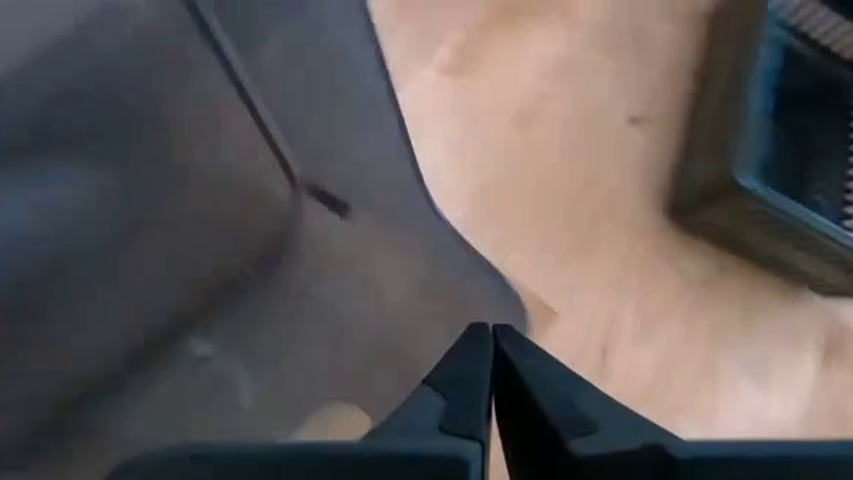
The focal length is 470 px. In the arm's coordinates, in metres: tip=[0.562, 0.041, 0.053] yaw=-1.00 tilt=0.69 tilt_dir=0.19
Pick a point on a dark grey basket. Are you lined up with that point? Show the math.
Dark grey basket: pixel (414, 313)
Spot straight below the gripper: (435, 362)
Error right in the image: about -0.007 m
Error up in the image: about 0.017 m
Image right, in the arm's axes = (cos(yaw), sin(yaw)) = (cos(-1.00), sin(-1.00)) = (0.540, -0.841)
Image up, in the arm's axes = (-sin(yaw), cos(yaw)) = (0.841, 0.540)
Move = error right * image right + error up * image up = -0.007 * (0.540, -0.841) + 0.017 * (0.841, 0.540) = (0.011, 0.015) m
Goal = tip + move = (0.562, 0.041) + (0.011, 0.015) = (0.573, 0.056) m
Distance to move = sqrt(0.011^2 + 0.015^2) = 0.019 m
Lined up (within 0.02 m)? 0.019 < 0.02, so yes
